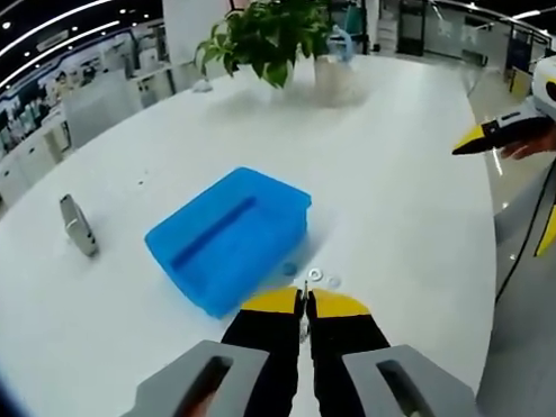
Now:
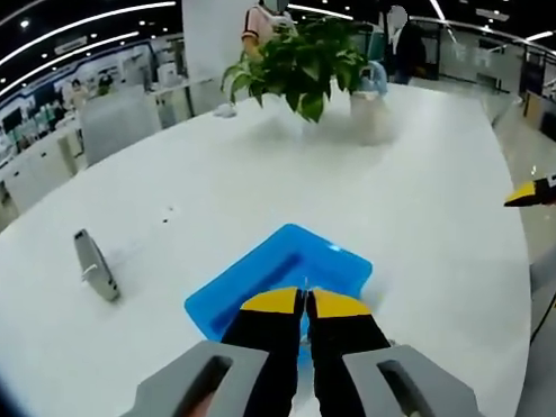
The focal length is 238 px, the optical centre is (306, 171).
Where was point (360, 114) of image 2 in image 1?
[324, 77]
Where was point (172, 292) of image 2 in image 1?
[142, 240]
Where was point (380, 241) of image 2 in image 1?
[334, 186]
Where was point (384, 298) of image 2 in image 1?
[331, 232]
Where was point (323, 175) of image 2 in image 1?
[286, 134]
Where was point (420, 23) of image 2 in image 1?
out of view
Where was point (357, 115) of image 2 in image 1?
[321, 79]
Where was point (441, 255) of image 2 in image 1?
[396, 200]
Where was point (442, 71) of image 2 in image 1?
[427, 47]
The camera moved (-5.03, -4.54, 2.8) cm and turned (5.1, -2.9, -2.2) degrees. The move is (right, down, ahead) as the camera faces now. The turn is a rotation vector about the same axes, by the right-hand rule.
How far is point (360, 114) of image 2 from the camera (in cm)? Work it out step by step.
Match in image 1: (324, 77)
Lens distortion: too large to triangulate
Estimated depth: about 58.0 cm
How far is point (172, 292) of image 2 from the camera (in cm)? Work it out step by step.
Match in image 1: (142, 240)
Lens distortion: too large to triangulate
Estimated depth: about 24.9 cm
